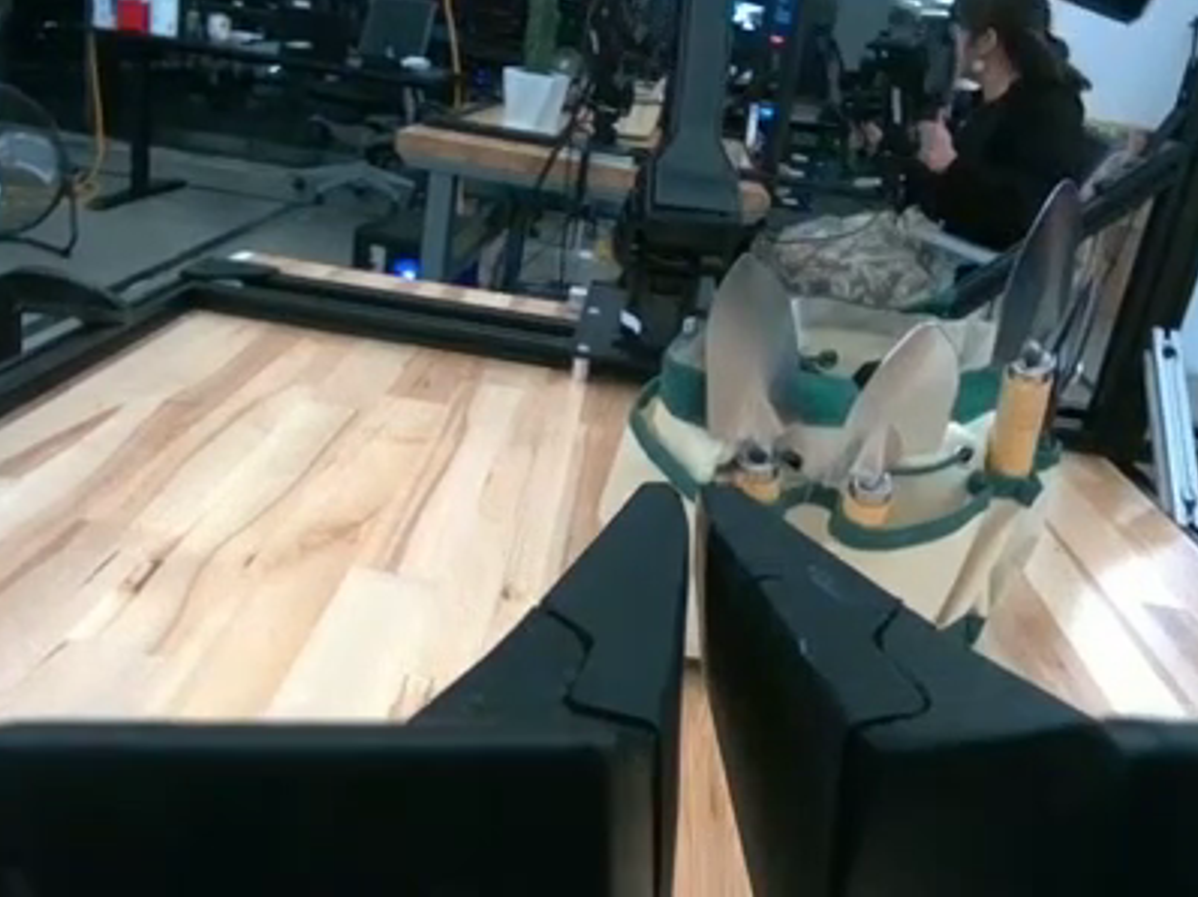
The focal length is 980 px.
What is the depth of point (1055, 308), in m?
0.38
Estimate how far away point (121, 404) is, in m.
0.62
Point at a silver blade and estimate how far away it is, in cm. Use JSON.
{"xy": [751, 323], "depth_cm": 36.3}
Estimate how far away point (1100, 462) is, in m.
0.80
